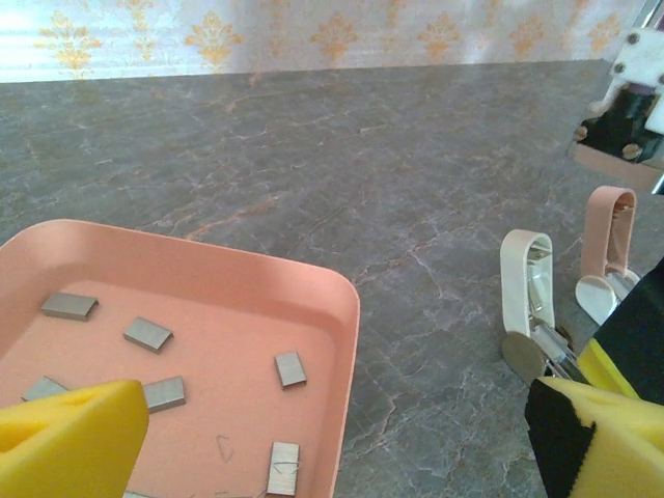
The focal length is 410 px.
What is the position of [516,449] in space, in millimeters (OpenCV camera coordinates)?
(92, 97, 197)

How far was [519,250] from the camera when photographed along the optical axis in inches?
7.92

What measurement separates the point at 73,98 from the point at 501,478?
1.550 ft

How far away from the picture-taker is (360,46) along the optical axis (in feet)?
1.656

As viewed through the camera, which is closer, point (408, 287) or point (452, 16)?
point (408, 287)

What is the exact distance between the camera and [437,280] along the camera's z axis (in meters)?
0.271

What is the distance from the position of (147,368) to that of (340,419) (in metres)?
0.109

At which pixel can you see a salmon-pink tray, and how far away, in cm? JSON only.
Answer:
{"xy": [330, 311], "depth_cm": 22.2}

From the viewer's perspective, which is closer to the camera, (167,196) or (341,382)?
(341,382)

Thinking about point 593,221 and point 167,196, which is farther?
point 167,196

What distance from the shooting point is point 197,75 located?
1.520 ft

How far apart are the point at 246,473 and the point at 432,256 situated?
0.181 meters

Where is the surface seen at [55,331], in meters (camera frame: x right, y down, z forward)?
(-0.146, 0.044, 0.218)

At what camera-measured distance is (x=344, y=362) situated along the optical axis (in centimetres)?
19.3

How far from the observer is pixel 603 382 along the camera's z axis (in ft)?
0.577

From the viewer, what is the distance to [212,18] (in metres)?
0.433

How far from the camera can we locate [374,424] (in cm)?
20.0

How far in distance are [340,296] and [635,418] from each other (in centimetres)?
14.8
